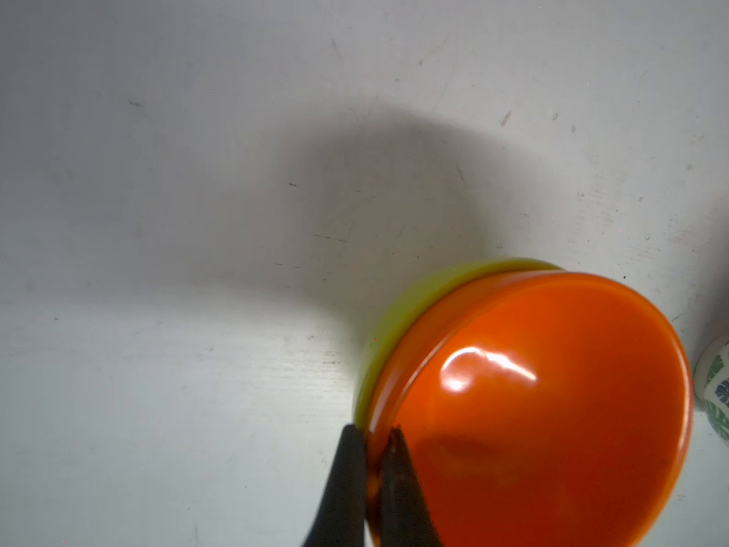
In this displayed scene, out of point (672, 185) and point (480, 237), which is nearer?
point (480, 237)

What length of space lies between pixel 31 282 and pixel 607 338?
21.6cm

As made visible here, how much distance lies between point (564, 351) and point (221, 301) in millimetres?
145

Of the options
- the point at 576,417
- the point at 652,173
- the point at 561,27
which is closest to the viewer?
the point at 576,417

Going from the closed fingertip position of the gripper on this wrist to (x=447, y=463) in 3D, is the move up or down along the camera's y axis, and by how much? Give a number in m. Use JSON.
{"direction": "down", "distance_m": 0.029}

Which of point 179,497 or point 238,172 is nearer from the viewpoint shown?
point 238,172

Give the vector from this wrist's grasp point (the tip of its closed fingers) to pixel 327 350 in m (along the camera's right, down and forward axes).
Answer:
(-0.022, -0.013, 0.058)

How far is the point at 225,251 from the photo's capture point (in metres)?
0.135

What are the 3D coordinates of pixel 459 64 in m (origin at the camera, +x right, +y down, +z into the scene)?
(0.044, -0.091, 0.139)

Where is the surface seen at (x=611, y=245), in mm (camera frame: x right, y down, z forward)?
(149, -16, 179)

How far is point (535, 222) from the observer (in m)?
0.164

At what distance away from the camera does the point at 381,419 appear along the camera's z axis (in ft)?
0.260

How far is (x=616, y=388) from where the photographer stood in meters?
0.110

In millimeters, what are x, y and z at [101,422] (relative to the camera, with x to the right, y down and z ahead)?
(-114, 61, 139)

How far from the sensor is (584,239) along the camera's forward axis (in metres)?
0.173

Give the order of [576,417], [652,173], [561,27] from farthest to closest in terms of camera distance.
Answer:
[652,173] > [561,27] > [576,417]

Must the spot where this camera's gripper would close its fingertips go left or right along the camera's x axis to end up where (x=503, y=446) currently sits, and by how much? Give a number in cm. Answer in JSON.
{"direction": "right", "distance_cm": 5.8}

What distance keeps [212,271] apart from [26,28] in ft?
0.318

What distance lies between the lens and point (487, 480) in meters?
0.131

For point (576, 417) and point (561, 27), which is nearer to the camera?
point (576, 417)

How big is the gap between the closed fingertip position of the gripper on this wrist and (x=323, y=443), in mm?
81

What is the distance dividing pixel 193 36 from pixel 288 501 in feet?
0.675

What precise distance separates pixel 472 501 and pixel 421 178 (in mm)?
134

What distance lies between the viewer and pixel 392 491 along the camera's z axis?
0.069 meters

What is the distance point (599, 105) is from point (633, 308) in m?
0.123

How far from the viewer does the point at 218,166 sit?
0.420 ft

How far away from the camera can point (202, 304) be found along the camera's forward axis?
5.42 inches
